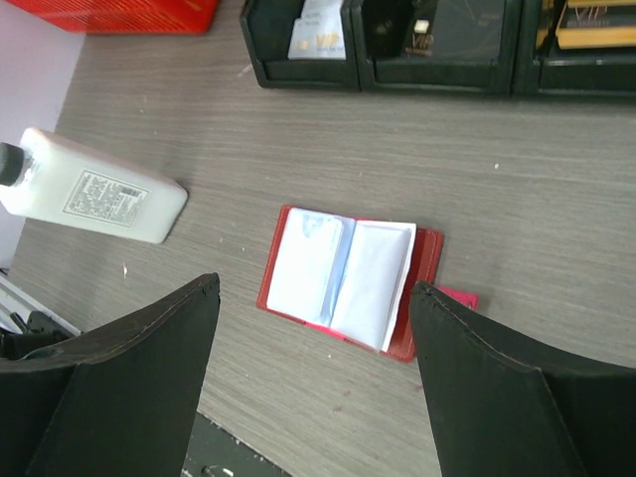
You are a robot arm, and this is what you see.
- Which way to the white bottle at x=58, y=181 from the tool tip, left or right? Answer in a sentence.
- With respect to the fingers, the white bottle at x=58, y=181 is located on the left.
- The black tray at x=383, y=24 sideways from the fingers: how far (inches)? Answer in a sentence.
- To line the gripper up with the black tray at x=383, y=24, it needs to move 2.1 inches to the right.
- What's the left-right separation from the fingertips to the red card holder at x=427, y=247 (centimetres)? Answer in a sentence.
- To be in line with the red card holder at x=427, y=247, the fingertips should slide 8.4 centimetres to the right.
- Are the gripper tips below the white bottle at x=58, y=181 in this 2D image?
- Yes.
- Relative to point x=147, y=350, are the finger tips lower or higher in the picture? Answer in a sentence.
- The finger tips are higher in the picture.
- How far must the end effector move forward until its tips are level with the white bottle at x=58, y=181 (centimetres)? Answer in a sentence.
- The gripper's remaining advance to be level with the white bottle at x=58, y=181 is 17.7 centimetres.
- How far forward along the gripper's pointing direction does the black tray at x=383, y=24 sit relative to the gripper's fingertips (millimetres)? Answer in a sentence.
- Along the gripper's pointing direction, the black tray at x=383, y=24 lies ahead of the fingertips by 251 millimetres.
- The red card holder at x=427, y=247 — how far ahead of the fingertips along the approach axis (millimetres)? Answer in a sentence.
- The forward distance from the fingertips along the approach axis to the red card holder at x=427, y=247 is 102 millimetres.
